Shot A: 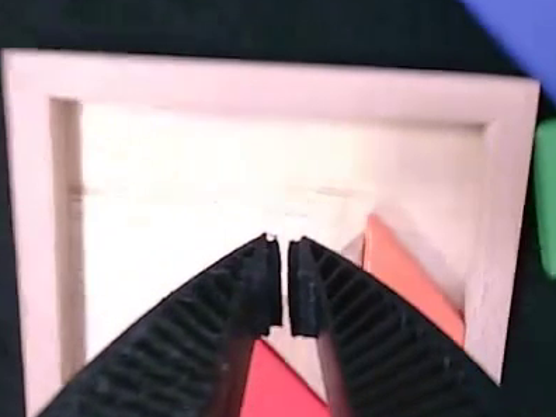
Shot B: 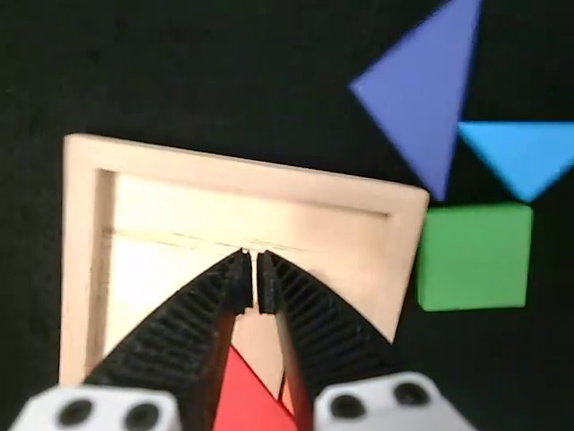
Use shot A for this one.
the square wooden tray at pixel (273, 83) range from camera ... 0.15m
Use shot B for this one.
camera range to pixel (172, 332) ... 0.09m
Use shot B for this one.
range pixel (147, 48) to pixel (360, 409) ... 0.13m
